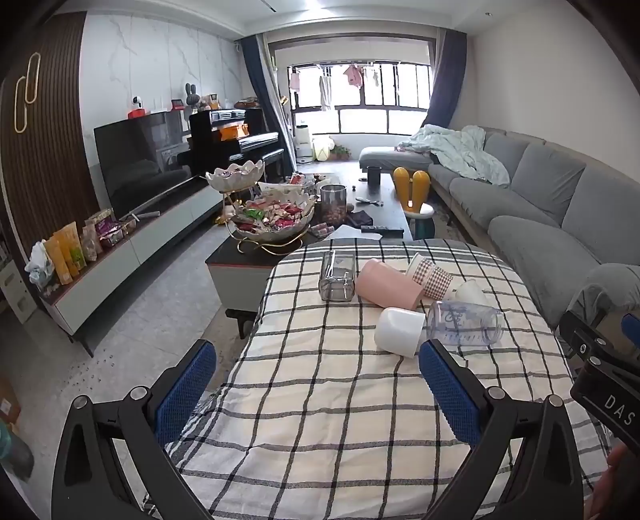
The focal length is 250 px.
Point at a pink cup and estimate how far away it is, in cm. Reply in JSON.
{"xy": [381, 284], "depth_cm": 39.7}
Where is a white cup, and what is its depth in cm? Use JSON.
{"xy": [399, 333], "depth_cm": 31.1}
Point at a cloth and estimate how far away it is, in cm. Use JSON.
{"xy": [321, 423], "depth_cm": 26.3}
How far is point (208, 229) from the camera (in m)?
2.054
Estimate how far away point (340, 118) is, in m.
4.047
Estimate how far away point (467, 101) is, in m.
2.257
